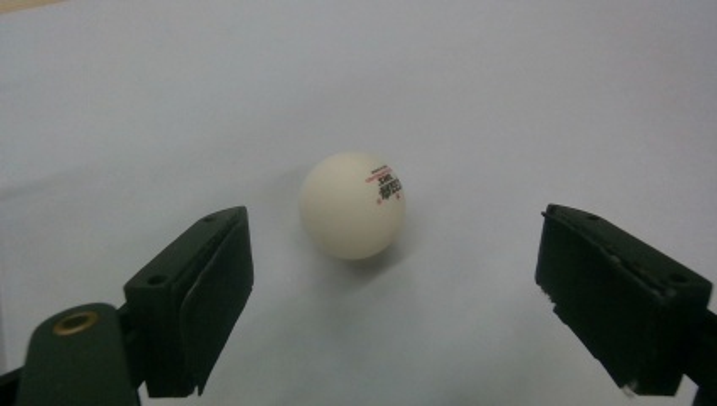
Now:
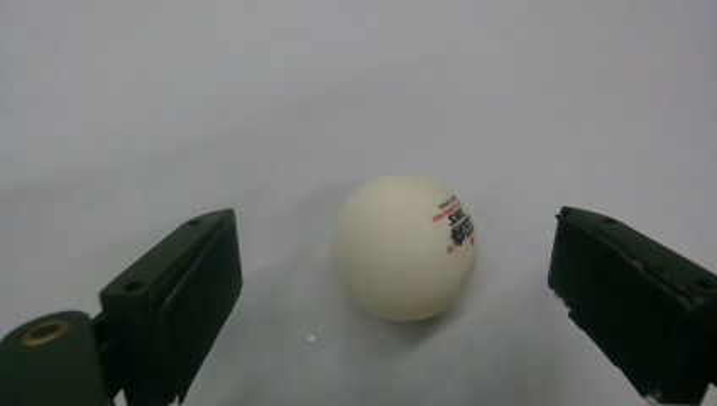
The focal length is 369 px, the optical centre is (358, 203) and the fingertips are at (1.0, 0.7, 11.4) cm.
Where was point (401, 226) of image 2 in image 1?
[344, 188]
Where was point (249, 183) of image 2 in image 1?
[237, 172]
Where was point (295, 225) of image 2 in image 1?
[274, 200]
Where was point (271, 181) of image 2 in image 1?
[254, 169]
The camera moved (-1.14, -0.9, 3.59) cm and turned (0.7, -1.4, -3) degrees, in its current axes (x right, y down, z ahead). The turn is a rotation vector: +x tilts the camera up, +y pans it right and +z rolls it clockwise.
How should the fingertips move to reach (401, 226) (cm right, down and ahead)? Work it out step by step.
Same point in image 1: (344, 188)
Lens distortion: small
With the camera's turn undone = (344, 188) rotated by (-0.7, 1.4, 3) degrees = (354, 192)
Parallax in x = 354 - 401 = -47 px
Pixels from centre = 354 - 358 = -4 px
Depth = (focal length × move right - pixels from centre × move ahead) / parallax = (369 × (-1.14) - (-4) × 3.59) / (-47) = (-420.66 - (-14.36)) / (-47) = -406.3 / (-47) = 8.6 cm
Right of the camera = (x - centre x) × depth / focal length = (401 - 358) × 8.6 / 369 = 1.0 cm
Down from the camera = (y - centre y) × depth / focal length = (226 - 203) × 8.6 / 369 = 0.5 cm
Offset = (right, down, depth) - fingertips = (1.0, 0.5, 8.6) - (1.0, 0.7, 11.4) = (0.0, -0.2, -2.8) cm
Would closing now pinch that exact spot? maybe
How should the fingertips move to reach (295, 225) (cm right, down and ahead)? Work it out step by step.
Same point in image 1: (274, 200)
Lens distortion: small
With the camera's turn undone = (274, 200) rotated by (-0.7, 1.4, 3) degrees = (284, 200)
Parallax in y = 200 - 225 = -25 px
Pixels from centre = 200 - 203 = -3 px
Depth = (focal length × move down - pixels from centre × move ahead) / parallax = (369 × (-0.9) - (-3) × 3.59) / (-25) = (-332.1 - (-10.77)) / (-25) = -321.33 / (-25) = 12.9 cm
Right of the camera = (x - centre x) × depth / focal length = (295 - 358) × 12.9 / 369 = -2.2 cm
Down from the camera = (y - centre y) × depth / focal length = (225 - 203) × 12.9 / 369 = 0.8 cm
Offset = (right, down, depth) - fingertips = (-2.2, 0.8, 12.9) - (1.0, 0.7, 11.4) = (-3.2, 0.1, 1.5) cm
Would closing now pinch that exact spot? maybe
